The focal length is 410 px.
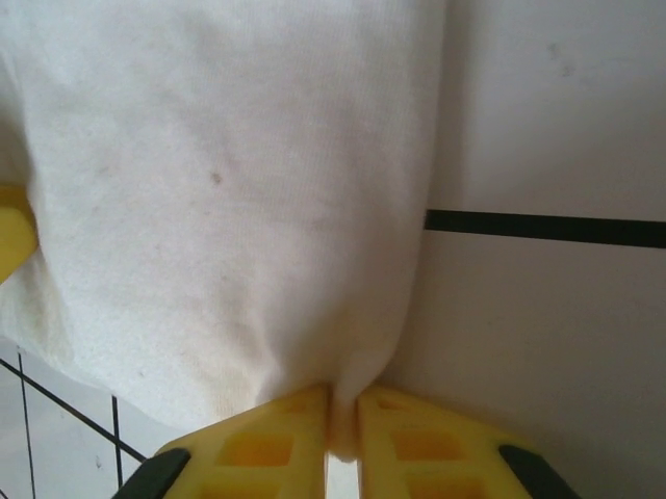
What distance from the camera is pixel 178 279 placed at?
11.7 centimetres

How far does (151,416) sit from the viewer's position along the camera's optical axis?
0.458 ft

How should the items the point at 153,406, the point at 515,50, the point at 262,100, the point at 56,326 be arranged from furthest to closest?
the point at 56,326 > the point at 153,406 > the point at 262,100 > the point at 515,50

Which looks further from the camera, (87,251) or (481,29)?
(87,251)

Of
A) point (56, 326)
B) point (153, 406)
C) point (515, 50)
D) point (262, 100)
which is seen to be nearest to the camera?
point (515, 50)

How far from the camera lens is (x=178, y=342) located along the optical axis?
0.392 ft

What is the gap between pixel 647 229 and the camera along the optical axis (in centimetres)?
6.2

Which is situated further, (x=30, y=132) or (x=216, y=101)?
(x=30, y=132)

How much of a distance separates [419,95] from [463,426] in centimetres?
5.9

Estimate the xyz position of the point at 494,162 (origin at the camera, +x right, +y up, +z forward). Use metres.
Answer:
(0.029, 0.016, 0.073)

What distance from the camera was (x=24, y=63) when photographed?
0.475ft

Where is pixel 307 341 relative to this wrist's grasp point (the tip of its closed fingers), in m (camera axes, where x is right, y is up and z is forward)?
(-0.008, 0.014, 0.001)

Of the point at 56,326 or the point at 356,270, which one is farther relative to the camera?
the point at 56,326

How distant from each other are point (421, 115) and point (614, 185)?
1.32 inches

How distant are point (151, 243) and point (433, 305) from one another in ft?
0.28

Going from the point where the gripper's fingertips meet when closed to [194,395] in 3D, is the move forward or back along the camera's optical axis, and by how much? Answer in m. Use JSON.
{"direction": "forward", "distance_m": 0.027}

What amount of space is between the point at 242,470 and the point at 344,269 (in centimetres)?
4.3

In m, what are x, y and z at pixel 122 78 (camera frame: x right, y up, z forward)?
(-0.061, 0.051, 0.117)

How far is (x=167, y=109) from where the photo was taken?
0.355 ft

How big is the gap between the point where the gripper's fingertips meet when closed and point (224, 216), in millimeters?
54

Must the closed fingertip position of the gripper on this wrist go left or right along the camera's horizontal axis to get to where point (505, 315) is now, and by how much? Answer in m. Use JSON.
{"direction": "right", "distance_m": 0.030}

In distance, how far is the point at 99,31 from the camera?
0.394 feet

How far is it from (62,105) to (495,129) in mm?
139

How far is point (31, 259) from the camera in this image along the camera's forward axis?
0.592 feet

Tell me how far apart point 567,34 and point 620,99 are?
13 millimetres

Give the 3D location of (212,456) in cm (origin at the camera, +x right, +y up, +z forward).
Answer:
(-1.8, -3.1, 6.2)

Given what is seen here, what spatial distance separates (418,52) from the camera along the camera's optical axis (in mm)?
74
